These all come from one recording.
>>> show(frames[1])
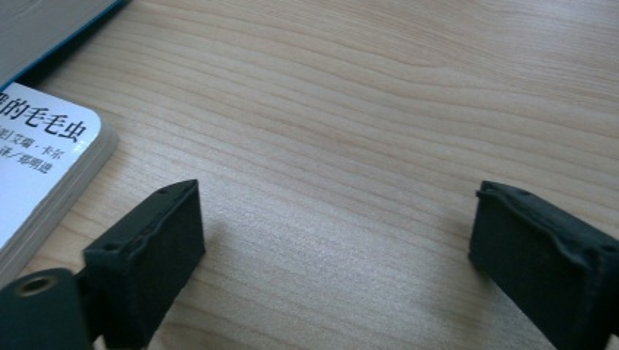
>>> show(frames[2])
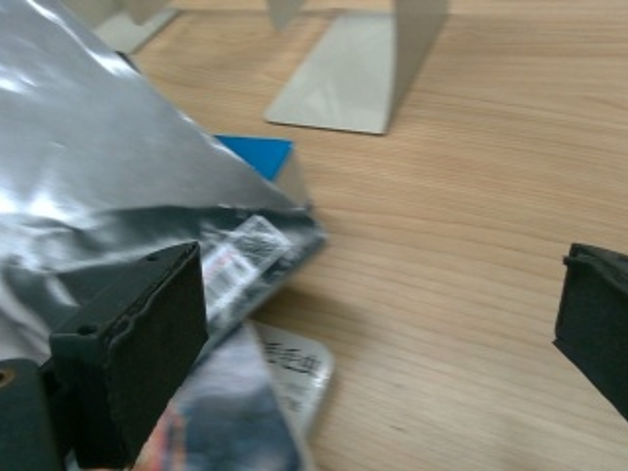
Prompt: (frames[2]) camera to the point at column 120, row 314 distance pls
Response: Approximately 66 mm.

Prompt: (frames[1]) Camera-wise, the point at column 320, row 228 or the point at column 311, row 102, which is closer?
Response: The point at column 320, row 228.

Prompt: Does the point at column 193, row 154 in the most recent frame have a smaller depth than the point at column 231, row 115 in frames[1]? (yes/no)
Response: No.

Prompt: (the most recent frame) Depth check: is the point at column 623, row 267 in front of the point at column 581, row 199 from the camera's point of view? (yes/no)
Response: Yes.

